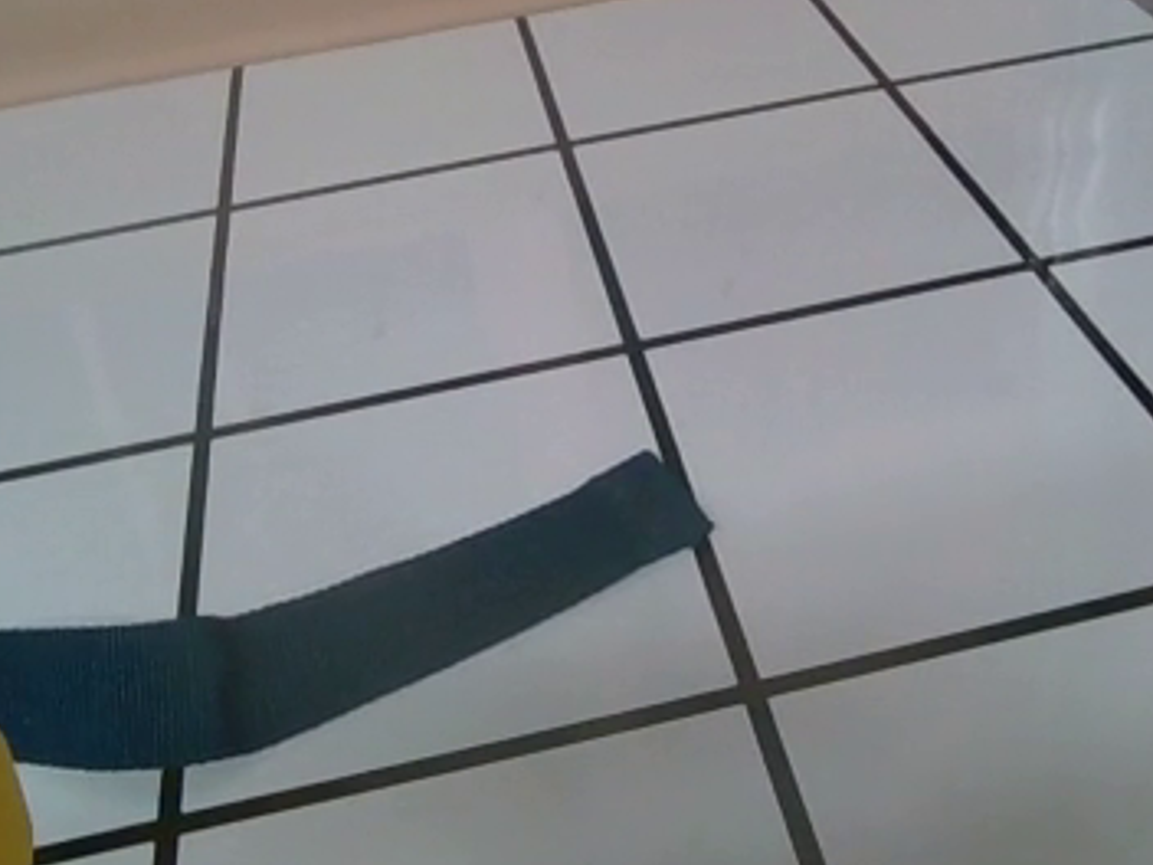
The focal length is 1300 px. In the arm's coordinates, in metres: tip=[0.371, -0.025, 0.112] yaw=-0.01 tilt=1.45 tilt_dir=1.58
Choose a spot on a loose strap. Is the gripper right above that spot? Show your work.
Loose strap: pixel (286, 643)
Where the gripper would land: below the picture
Gap right in the picture: about -0.077 m
Gap up in the picture: about 0.106 m
Picture right, in the arm's axes = (cos(yaw), sin(yaw)) = (cos(-0.01), sin(-0.01)) = (1.000, -0.010)
Picture up, in the arm's axes = (-sin(yaw), cos(yaw)) = (0.010, 1.000)
Move = gap right * picture right + gap up * picture up = -0.077 * (1.000, -0.010) + 0.106 * (0.010, 1.000) = (-0.076, 0.107) m
Target = tip + move = (0.371, -0.025) + (-0.076, 0.107) = (0.295, 0.082) m
Length of the move = sqrt((-0.076)^2 + 0.107^2) = 0.131 m
Lined up (within 0.02 m)? 0.131 >= 0.02, so no
